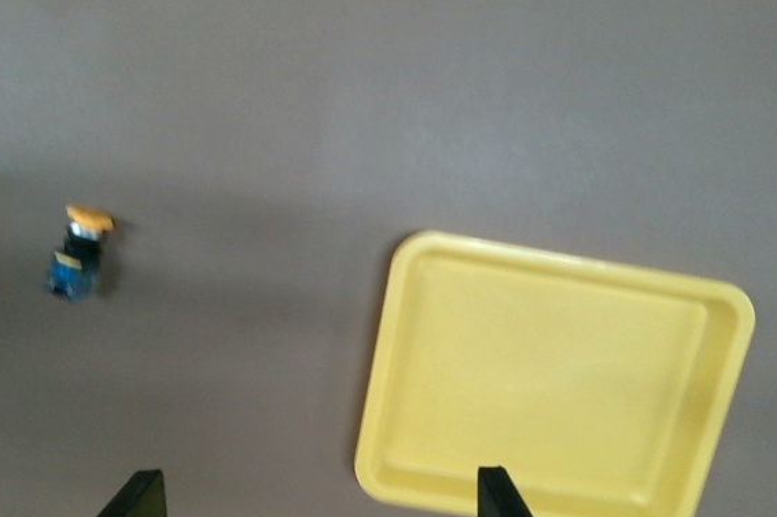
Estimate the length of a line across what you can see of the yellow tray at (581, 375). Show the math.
Physical span ≈ 33.3 cm
Opposite edges: (374, 360), (723, 421)
Span in the image = √((723 − 374)² + (421 − 360)²) = 354 px
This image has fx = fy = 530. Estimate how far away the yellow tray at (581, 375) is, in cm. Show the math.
Depth = focal length × physical span / span in the image = 530 × 33.3 / 354 = 49.9 cm
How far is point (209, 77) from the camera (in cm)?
46.9
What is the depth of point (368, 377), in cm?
51.9
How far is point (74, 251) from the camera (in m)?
0.467
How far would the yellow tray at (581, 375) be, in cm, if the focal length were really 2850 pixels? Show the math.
Depth = focal length × physical span / span in the image = 2850 × 33.3 / 354 = 268.1 cm
